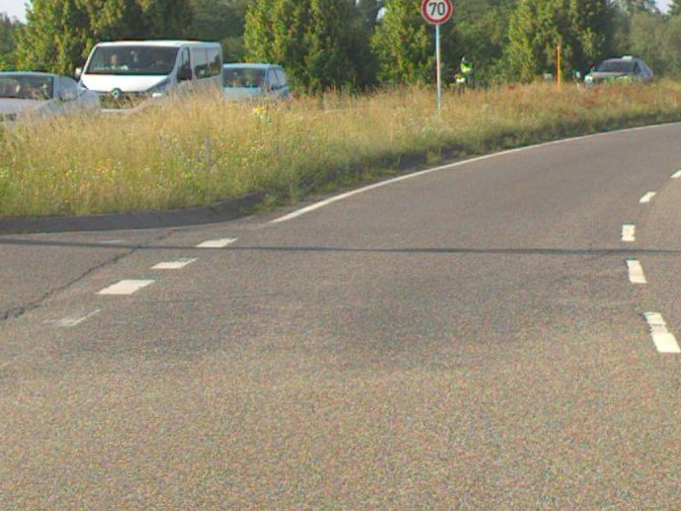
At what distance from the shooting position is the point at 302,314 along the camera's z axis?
68.2ft

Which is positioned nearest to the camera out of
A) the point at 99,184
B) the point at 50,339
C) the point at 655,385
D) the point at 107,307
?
the point at 655,385

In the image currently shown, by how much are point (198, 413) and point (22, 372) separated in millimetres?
2242

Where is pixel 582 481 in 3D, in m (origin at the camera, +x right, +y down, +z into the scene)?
(0.90, 0.83, 12.54)

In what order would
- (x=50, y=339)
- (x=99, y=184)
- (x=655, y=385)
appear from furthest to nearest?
(x=99, y=184) → (x=50, y=339) → (x=655, y=385)

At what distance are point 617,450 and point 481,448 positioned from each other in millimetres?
542

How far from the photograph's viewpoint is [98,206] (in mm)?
31174

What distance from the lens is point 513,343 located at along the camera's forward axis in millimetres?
18996

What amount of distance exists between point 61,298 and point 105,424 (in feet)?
26.0

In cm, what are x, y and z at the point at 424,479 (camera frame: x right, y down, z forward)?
(31, 82, 1251)

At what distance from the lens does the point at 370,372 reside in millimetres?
17012

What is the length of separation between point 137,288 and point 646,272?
424 centimetres

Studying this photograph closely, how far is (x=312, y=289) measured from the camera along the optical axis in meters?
23.3

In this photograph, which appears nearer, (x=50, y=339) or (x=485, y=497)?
(x=485, y=497)

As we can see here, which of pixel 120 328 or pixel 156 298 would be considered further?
pixel 156 298

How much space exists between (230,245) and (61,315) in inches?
329

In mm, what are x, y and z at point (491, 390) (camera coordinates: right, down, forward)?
(722, 639, 16181)

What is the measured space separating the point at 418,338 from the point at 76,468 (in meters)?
6.55

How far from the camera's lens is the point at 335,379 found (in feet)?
54.5

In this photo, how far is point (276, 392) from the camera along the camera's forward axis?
15869 millimetres

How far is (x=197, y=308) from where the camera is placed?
21266mm

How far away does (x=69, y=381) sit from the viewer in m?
16.3

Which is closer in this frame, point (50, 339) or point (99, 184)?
point (50, 339)
